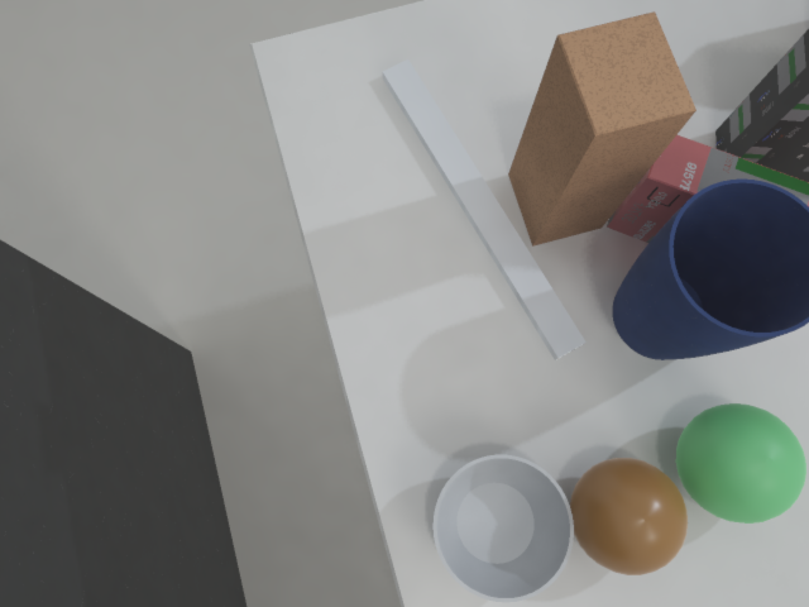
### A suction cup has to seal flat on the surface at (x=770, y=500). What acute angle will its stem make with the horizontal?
52 deg

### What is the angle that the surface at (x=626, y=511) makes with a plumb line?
70 deg

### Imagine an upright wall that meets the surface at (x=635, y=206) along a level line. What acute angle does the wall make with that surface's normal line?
90 deg

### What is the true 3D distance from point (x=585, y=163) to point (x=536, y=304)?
12.1 centimetres

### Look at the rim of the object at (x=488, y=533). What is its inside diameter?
7.4 centimetres

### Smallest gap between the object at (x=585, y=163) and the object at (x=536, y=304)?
0.7 centimetres

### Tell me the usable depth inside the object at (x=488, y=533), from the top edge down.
3.3 centimetres

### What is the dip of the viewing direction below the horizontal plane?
76 deg

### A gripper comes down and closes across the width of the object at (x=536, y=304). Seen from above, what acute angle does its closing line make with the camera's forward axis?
61 deg

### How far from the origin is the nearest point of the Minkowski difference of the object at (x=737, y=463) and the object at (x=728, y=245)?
2.9 centimetres

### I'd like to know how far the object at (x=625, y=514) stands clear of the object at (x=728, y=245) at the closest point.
6.3 centimetres

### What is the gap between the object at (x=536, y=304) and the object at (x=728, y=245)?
2.3 centimetres

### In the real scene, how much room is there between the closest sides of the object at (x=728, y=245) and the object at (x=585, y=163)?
2.9 centimetres

